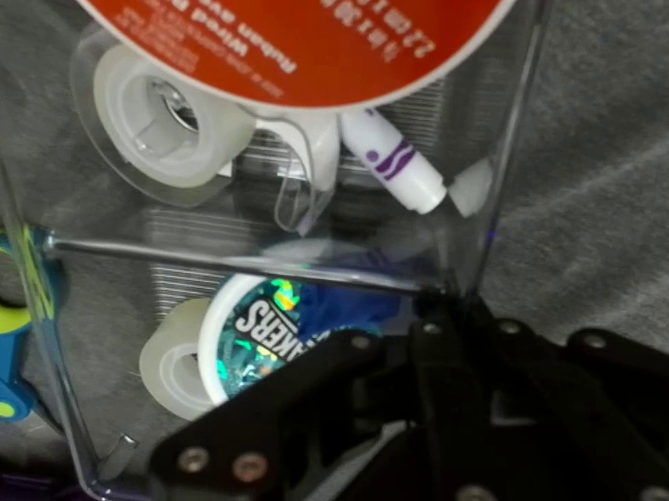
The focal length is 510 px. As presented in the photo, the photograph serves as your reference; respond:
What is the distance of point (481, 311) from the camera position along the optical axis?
0.140 m

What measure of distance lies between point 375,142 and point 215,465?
0.109 meters

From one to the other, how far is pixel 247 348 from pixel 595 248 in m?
0.130

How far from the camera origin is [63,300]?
22.1 centimetres

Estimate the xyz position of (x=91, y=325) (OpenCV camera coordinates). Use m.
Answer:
(-0.105, 0.033, 0.226)

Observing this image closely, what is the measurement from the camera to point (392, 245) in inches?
7.49

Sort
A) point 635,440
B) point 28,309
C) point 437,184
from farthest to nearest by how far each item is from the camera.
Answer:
point 28,309 → point 437,184 → point 635,440

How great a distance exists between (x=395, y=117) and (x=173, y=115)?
0.073 metres

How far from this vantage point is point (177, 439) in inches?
3.56

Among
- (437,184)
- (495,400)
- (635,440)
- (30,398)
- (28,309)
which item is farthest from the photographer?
(30,398)

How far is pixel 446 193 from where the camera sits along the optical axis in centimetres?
18.4

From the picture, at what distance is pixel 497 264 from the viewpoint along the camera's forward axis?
0.622ft

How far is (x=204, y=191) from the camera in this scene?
18.3 cm

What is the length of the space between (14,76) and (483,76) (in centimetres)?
16.0

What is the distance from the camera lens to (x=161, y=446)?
0.292 ft

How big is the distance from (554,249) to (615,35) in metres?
0.073

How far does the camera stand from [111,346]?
230mm

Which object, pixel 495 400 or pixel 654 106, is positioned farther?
pixel 654 106

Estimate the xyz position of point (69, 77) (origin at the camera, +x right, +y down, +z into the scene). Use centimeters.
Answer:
(-9.2, -6.0, 18.1)

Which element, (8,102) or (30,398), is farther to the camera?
(30,398)

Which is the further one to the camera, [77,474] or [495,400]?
[77,474]

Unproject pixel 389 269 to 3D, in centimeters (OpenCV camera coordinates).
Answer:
(1.9, 0.7, 17.4)

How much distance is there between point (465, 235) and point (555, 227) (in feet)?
0.105
